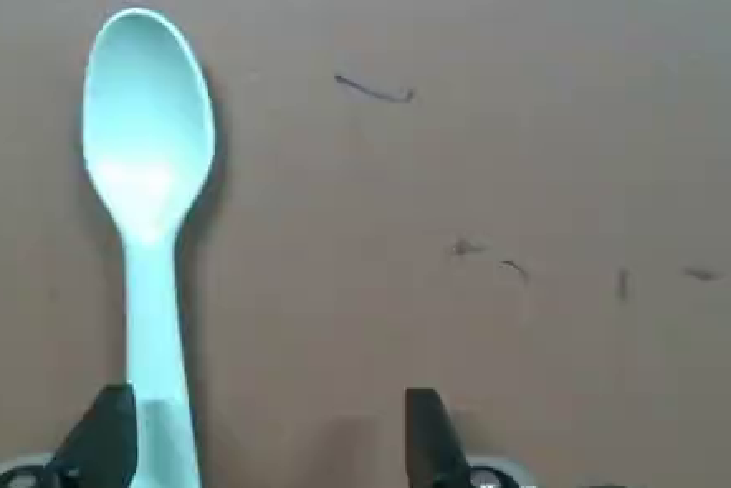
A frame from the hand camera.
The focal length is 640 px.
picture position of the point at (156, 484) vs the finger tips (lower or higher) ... Lower
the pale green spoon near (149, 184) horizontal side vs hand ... Left
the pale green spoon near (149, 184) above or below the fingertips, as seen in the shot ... Above
